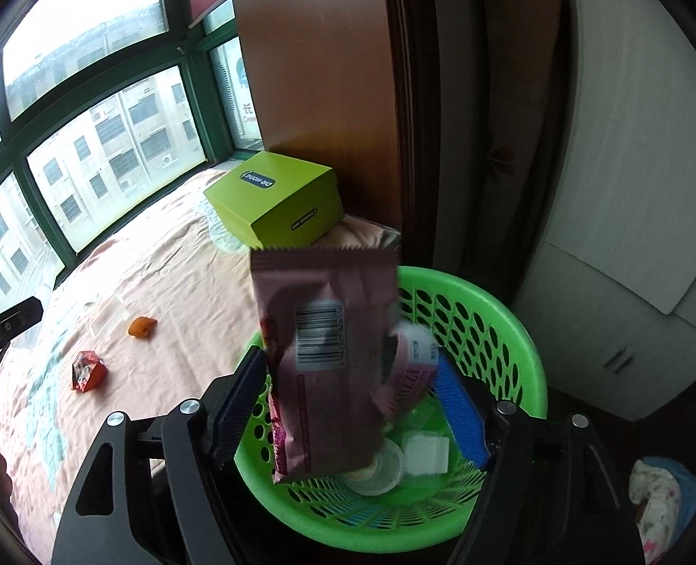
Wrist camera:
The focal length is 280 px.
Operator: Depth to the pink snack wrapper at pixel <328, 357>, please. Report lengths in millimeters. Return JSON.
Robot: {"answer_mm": 110}
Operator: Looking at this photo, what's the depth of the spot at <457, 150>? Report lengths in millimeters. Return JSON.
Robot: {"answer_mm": 428}
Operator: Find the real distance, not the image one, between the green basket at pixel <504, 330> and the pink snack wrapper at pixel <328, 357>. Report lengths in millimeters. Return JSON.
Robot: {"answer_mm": 186}
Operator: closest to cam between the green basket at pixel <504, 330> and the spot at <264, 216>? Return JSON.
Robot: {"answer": "green basket at pixel <504, 330>"}
